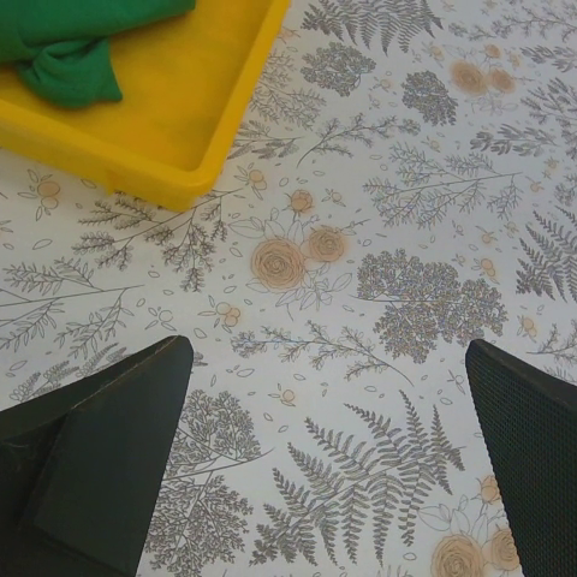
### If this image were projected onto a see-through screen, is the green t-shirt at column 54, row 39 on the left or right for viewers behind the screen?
right

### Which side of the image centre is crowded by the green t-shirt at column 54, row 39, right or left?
left

